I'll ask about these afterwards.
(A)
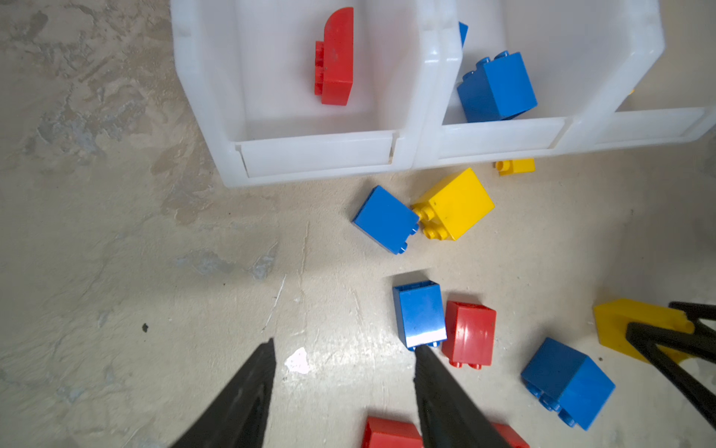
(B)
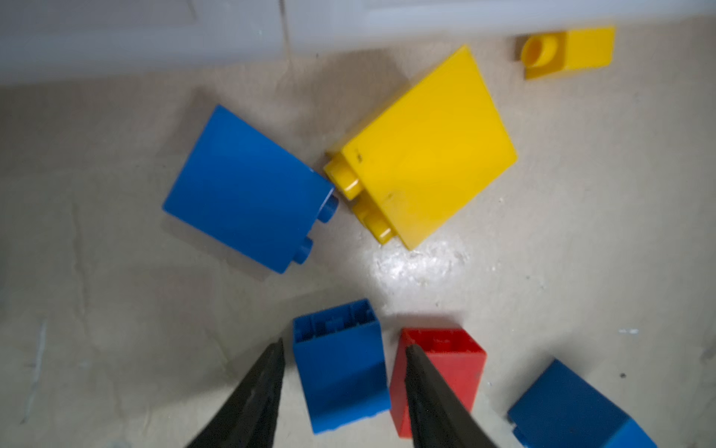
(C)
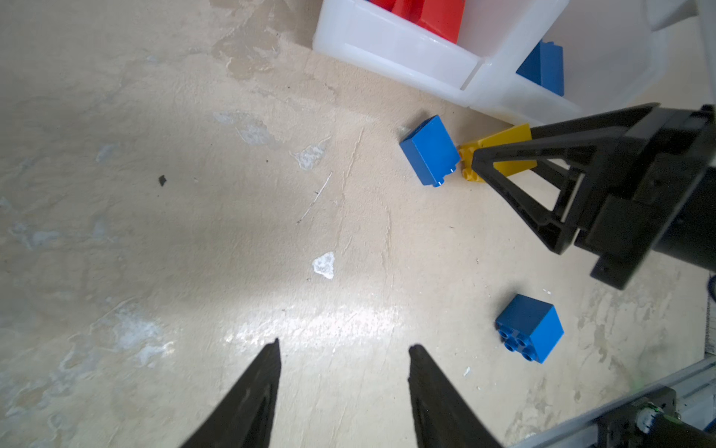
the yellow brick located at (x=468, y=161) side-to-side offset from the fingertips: 100 mm to the right.
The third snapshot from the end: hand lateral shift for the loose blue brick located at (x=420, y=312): 55 mm to the right.
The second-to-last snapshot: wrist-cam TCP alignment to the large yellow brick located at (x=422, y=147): 20 mm to the right; 74 mm up.
